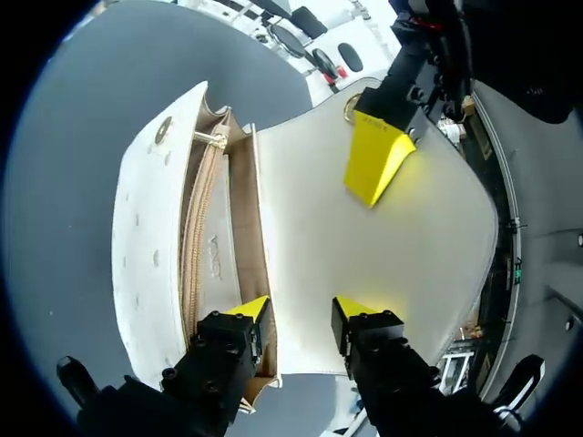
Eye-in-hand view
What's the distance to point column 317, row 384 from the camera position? The depth is 35.8 cm.
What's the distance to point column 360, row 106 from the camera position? The depth is 6.9 cm.
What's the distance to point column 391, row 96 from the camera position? The depth is 6.1 cm.
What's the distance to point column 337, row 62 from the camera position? The depth is 235.4 cm.
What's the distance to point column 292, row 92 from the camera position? The depth is 44.1 cm.
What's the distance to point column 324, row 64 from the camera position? The depth is 106.4 cm.
